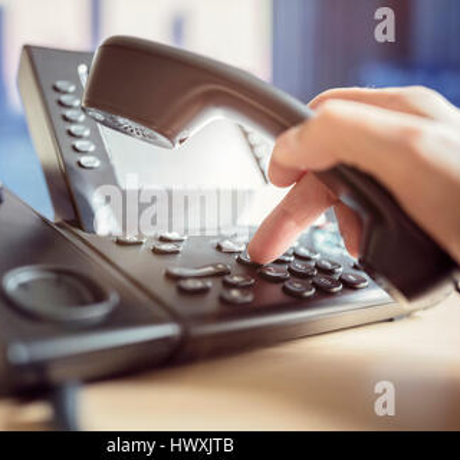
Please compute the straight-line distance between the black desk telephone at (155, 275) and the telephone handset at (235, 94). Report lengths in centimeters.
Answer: 8.2
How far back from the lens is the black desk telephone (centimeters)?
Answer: 26.1
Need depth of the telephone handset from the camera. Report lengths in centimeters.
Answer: 28.3
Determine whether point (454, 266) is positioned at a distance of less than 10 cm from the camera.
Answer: No.
